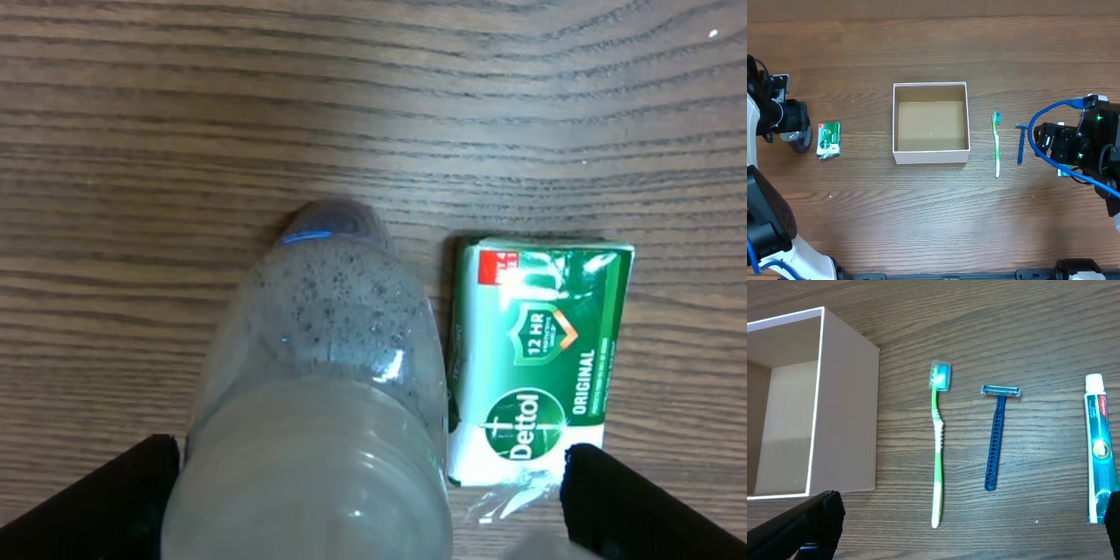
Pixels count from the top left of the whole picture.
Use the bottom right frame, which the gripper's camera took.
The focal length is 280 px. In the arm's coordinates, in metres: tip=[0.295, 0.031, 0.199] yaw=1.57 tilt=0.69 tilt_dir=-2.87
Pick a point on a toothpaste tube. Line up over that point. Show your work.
Toothpaste tube: pixel (1099, 459)
Where the gripper would land: (1013, 484)
Gap right in the picture ≈ 0.083 m
Gap up in the picture ≈ 0.025 m
Picture right, in the arm's axes = (cos(yaw), sin(yaw)) = (cos(1.57), sin(1.57)) = (0.001, 1.000)
Picture up, in the arm's axes = (-sin(yaw), cos(yaw)) = (-1.000, 0.001)
Move = gap right × picture right + gap up × picture up = 0.083 × (0.001, 1.000) + 0.025 × (-1.000, 0.001) = (-0.025, 0.083) m
Target = tip + move = (0.295, 0.031) + (-0.025, 0.083) = (0.270, 0.114) m
Distance to move = √((-0.025)² + 0.083²) = 0.087 m
Lined up before moving (within 0.02 m)? 0.087 ≥ 0.02, so no
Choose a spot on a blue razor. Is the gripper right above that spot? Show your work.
Blue razor: pixel (995, 438)
Where the gripper would land: (1013, 484)
Gap right in the picture ≈ -0.018 m
Gap up in the picture ≈ 0.048 m
Picture right, in the arm's axes = (cos(yaw), sin(yaw)) = (cos(1.57), sin(1.57)) = (0.001, 1.000)
Picture up, in the arm's axes = (-sin(yaw), cos(yaw)) = (-1.000, 0.001)
Move = gap right × picture right + gap up × picture up = -0.018 × (0.001, 1.000) + 0.048 × (-1.000, 0.001) = (-0.048, -0.018) m
Target = tip + move = (0.295, 0.031) + (-0.048, -0.018) = (0.247, 0.013) m
Distance to move = √((-0.048)² + (-0.018)²) = 0.051 m
Lined up (within 0.02 m)? 0.051 ≥ 0.02, so no
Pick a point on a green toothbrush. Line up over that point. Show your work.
Green toothbrush: pixel (937, 446)
Where the gripper would land: (1013, 484)
Gap right in the picture ≈ -0.085 m
Gap up in the picture ≈ 0.041 m
Picture right, in the arm's axes = (cos(yaw), sin(yaw)) = (cos(1.57), sin(1.57)) = (0.001, 1.000)
Picture up, in the arm's axes = (-sin(yaw), cos(yaw)) = (-1.000, 0.001)
Move = gap right × picture right + gap up × picture up = -0.085 × (0.001, 1.000) + 0.041 × (-1.000, 0.001) = (-0.041, -0.085) m
Target = tip + move = (0.295, 0.031) + (-0.041, -0.085) = (0.254, -0.054) m
Distance to move = √((-0.041)² + (-0.085)²) = 0.094 m
Lined up before moving (within 0.02 m)? 0.094 ≥ 0.02, so no
